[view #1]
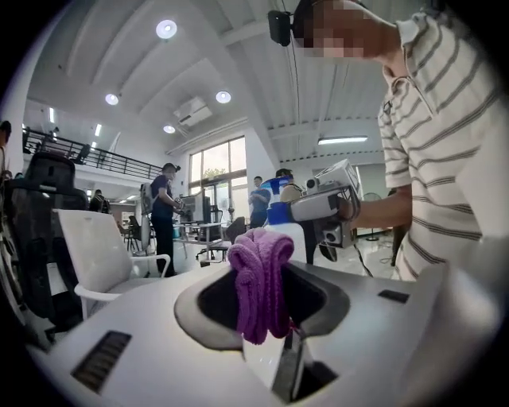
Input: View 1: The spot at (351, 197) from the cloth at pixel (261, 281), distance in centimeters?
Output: 18.5 cm
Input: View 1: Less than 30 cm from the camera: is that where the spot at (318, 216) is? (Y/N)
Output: Y
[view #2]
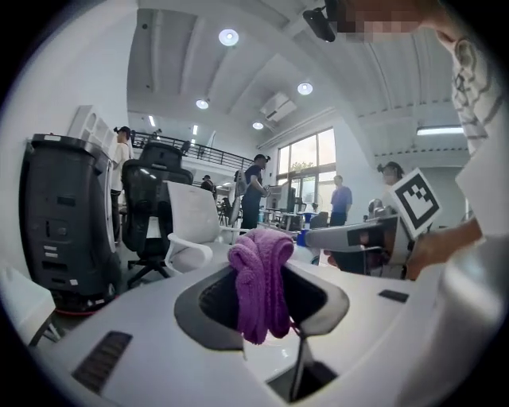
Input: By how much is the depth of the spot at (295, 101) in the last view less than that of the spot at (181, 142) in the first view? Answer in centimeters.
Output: 132.4 cm
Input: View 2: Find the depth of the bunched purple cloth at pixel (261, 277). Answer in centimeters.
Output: 7.6 cm
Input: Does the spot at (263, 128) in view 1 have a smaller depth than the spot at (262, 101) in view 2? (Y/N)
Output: Y
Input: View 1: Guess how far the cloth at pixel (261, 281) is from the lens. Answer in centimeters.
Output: 7.5 cm
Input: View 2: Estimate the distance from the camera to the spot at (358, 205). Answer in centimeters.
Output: 301.3 cm
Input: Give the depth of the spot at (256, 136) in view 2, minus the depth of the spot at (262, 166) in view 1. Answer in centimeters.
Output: 214.3 cm
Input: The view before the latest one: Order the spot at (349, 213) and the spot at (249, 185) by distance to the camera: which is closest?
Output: the spot at (349, 213)
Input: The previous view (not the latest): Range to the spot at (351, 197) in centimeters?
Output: 16.4 cm
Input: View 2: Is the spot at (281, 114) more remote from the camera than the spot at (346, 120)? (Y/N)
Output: Y
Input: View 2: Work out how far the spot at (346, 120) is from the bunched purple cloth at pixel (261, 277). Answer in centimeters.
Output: 250.0 cm
